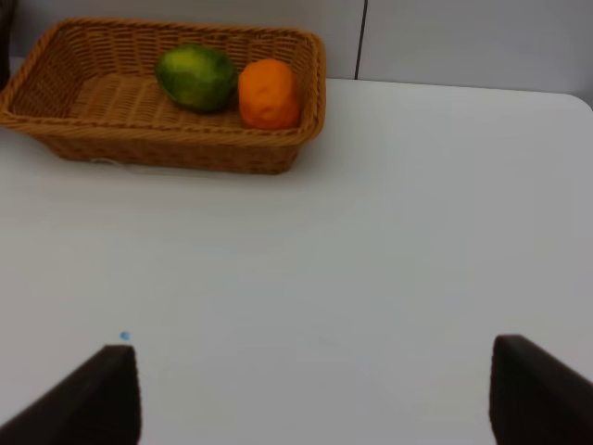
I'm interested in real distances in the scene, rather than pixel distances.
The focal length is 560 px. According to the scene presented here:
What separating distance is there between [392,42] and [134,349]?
1.390 feet

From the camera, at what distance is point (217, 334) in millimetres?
430

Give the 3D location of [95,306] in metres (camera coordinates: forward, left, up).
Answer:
(0.444, 0.157, -0.062)

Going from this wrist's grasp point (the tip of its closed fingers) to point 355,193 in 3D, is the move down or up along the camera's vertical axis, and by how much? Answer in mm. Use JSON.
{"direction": "up", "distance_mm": 64}

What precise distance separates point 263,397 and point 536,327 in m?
0.22

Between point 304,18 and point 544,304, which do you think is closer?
point 544,304

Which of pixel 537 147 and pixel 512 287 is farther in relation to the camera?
pixel 537 147

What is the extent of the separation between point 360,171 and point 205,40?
224mm

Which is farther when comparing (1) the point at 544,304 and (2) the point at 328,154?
(2) the point at 328,154

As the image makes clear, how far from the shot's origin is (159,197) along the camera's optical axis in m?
0.53

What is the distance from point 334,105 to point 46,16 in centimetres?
33.4

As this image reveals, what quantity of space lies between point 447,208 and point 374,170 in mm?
82

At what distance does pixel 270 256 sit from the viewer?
1.585ft

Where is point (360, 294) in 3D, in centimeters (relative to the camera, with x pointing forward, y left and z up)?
(45.9, -5.4, -5.5)

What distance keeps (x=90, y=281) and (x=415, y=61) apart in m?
0.42

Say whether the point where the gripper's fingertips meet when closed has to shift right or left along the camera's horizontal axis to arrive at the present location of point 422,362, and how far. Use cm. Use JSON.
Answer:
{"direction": "right", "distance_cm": 9.0}

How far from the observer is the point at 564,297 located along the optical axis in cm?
46.3

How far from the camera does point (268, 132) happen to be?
49.6cm

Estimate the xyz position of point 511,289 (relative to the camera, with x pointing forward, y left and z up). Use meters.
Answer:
(0.466, -0.180, -0.052)

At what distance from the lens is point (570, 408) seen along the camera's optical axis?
8.7 cm

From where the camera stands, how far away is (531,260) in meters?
0.49

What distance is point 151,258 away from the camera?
478 millimetres

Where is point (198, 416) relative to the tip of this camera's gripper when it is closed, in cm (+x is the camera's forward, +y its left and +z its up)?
(26.7, 7.1, -9.9)

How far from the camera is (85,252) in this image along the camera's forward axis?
481 millimetres

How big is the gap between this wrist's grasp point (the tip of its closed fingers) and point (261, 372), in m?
0.30
